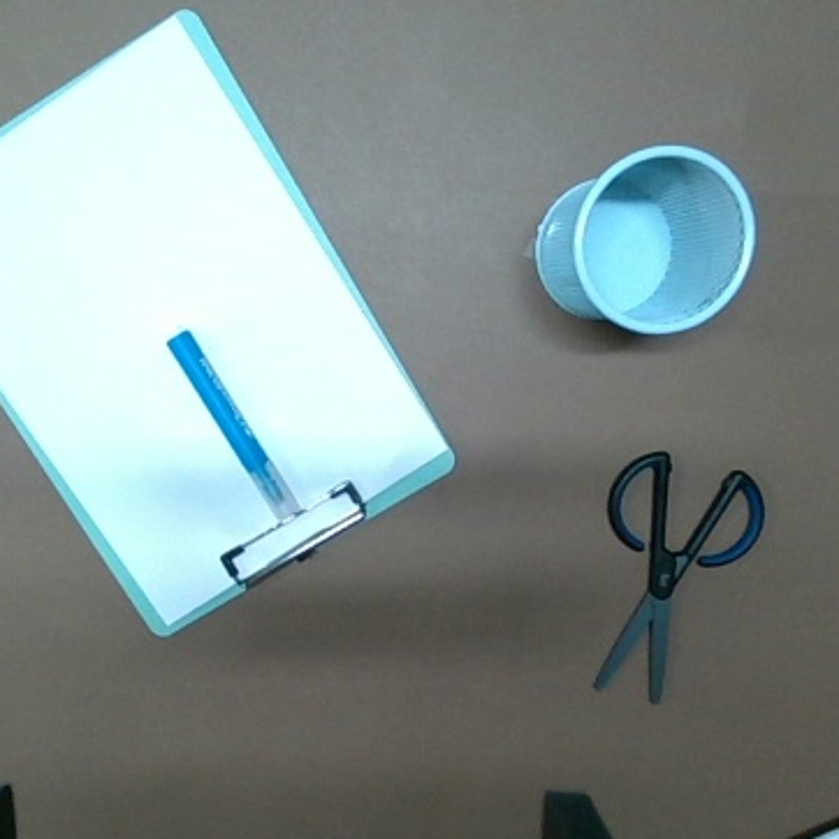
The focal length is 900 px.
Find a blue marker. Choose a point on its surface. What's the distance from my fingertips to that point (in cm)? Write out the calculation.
Where the fingertips would meet: at (287, 815), depth ≈ 16.4 cm
Blue marker: at (188, 355), depth ≈ 53.0 cm
Ahead = object depth − fingertip depth = 53.0 − 16.4 = 36.6 cm
Right of the fingertips ≈ -8.2 cm
Down from the fingertips ≈ -13.8 cm
Straight-line distance = √(ahead² + right² + down²) = √(36.6² + (-8.2)² + (-13.8)²) = 40.0 cm
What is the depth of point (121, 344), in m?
0.541
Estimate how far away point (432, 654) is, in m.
0.581
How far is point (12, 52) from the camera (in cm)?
51.2
